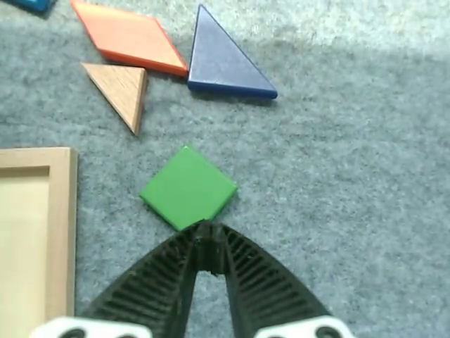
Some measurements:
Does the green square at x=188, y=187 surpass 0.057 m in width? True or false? False.
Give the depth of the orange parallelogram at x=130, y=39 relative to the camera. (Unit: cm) 17.0 cm.
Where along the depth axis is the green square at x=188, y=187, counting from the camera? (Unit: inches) 6.2 in.
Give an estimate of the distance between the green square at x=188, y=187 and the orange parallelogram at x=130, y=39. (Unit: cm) 8.6 cm.
